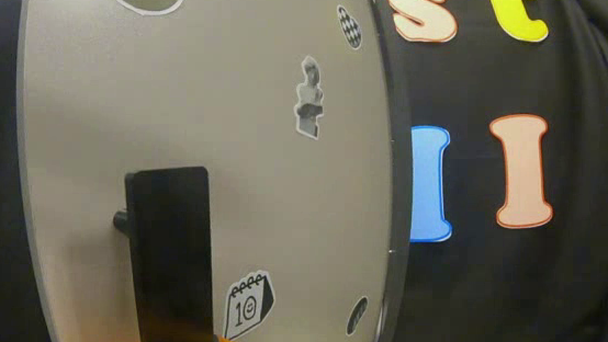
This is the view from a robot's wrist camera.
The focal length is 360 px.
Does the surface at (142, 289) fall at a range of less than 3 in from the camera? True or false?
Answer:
false
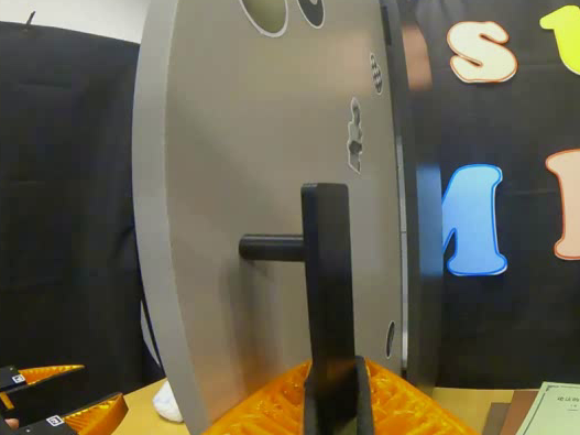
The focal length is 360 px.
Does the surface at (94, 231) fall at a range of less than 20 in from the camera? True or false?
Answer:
false
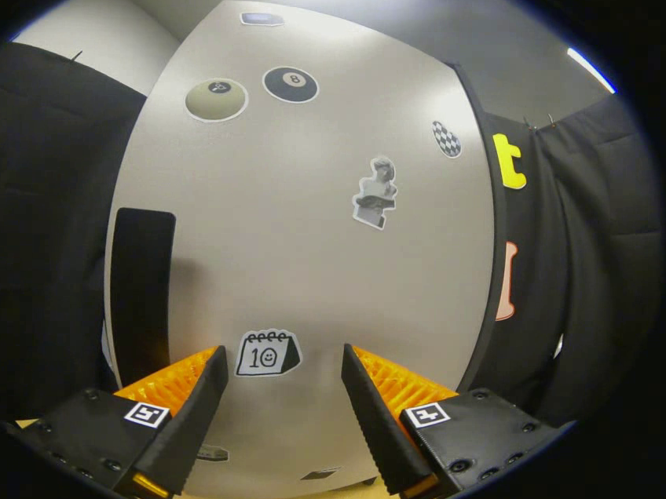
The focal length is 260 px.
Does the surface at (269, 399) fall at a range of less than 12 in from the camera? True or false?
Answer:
true
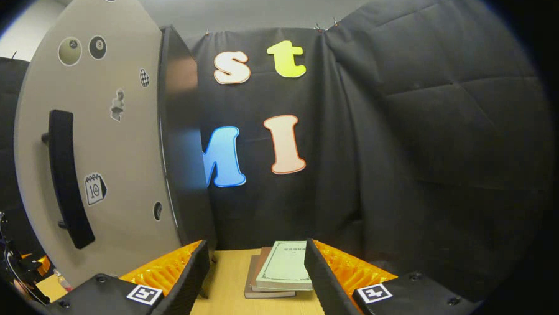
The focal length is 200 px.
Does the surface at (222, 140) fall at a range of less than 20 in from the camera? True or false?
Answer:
false
